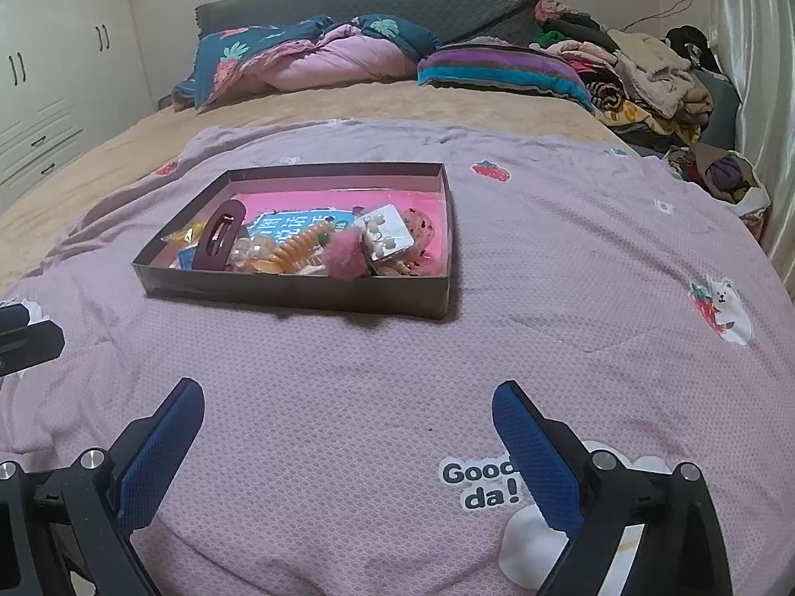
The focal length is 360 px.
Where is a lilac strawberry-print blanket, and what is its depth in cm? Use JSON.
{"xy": [345, 503], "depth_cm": 16.9}
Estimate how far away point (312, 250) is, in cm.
29.3
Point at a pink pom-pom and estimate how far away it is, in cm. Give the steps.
Position in the image: (343, 256)
Endpoints: (339, 230), (349, 279)
Size in the image = √((349 - 339)² + (279 - 230)²) = 50 px
True size ≈ 3.5 cm
Depth = focal length × true size / size in the image = 360 × 3.5 / 50 = 25.2 cm
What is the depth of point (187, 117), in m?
1.21
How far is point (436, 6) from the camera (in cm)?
149.1
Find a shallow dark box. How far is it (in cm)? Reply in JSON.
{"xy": [414, 295], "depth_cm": 26.1}
